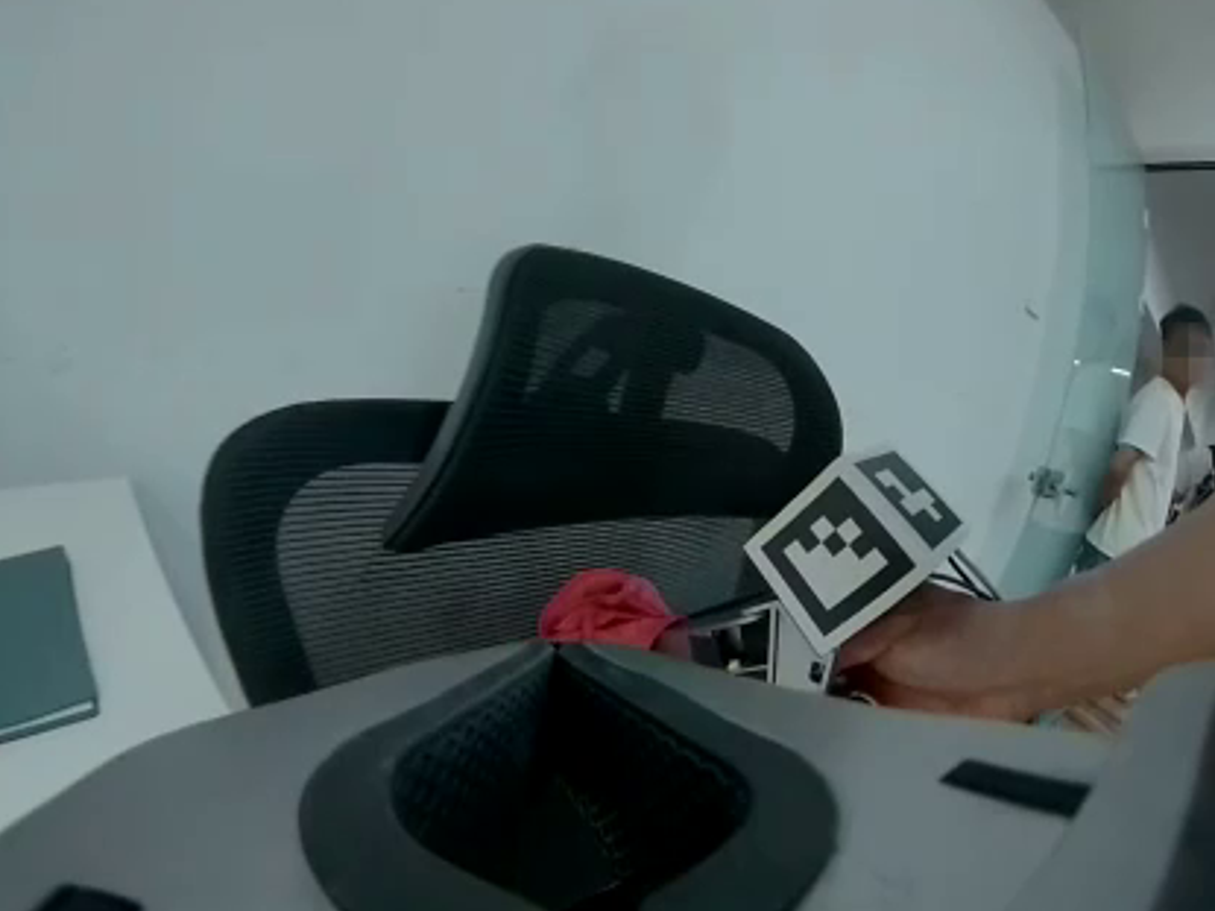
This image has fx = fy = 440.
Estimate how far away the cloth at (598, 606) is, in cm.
30.6
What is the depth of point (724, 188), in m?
0.574
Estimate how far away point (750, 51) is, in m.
0.525
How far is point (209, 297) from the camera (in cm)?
48.1
